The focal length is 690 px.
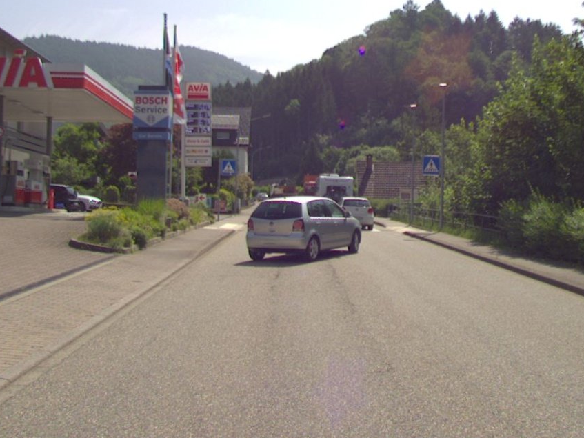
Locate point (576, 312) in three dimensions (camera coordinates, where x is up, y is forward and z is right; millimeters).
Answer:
(-1151, 8718, 3647)

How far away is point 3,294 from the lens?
29.4 ft

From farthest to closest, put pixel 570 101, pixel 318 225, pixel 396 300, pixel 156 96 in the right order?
pixel 156 96 > pixel 570 101 > pixel 318 225 > pixel 396 300

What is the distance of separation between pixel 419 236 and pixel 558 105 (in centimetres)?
607

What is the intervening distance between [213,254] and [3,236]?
456cm

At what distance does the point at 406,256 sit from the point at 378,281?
4.59m

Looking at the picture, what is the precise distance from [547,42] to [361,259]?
10429 mm

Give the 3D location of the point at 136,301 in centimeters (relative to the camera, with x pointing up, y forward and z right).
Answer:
(-107, 932, -207)

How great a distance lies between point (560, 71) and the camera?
76.0ft

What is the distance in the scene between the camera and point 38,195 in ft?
89.9

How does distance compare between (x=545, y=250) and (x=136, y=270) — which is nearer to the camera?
(x=136, y=270)

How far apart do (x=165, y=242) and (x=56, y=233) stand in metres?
3.13

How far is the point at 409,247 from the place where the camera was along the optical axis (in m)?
18.5

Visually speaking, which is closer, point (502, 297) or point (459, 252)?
point (502, 297)

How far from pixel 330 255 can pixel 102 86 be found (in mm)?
13386

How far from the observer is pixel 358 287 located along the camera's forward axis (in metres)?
10.3

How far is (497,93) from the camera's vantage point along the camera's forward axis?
2518 cm

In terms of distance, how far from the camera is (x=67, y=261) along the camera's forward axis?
495 inches

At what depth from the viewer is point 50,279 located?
1043cm

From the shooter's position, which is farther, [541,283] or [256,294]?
[541,283]

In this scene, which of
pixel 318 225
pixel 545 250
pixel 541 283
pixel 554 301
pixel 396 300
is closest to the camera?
pixel 396 300

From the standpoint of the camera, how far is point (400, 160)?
6263cm

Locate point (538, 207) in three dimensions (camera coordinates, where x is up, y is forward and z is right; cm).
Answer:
(29, 1782, 646)
